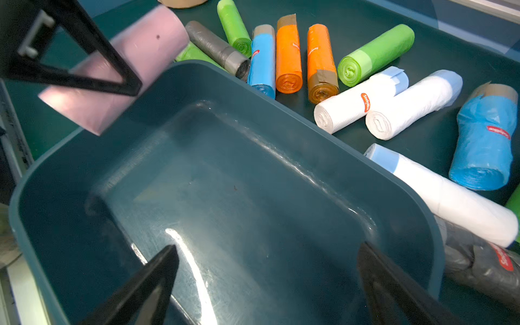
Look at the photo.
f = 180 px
1. Seen from the wrist camera, if a straight sideways move brings the gripper against the green roll @ (239, 39), which side of the green roll @ (239, 39), left or right, stays untouched?
Left
2. From the camera's perspective, should a hand pushing the green roll @ (239, 39) sideways toward the gripper start on its left or right side?
Left
